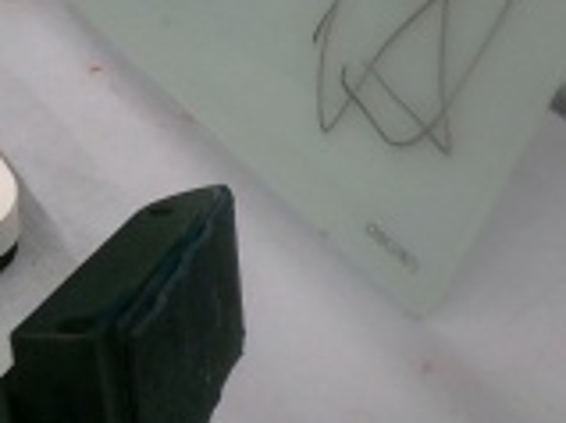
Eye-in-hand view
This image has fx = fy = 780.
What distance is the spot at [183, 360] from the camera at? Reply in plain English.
Its depth is about 8.4 centimeters.

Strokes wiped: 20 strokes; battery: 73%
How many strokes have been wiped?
20 strokes

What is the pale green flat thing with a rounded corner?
A glass-like board

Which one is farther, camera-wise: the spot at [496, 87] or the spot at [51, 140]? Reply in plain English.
The spot at [51, 140], I'd say.

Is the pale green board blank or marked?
It is marked with dark scribbled lines.

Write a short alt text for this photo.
A dark gripper finger above a white surface, near a pale green board with scribbles on it.

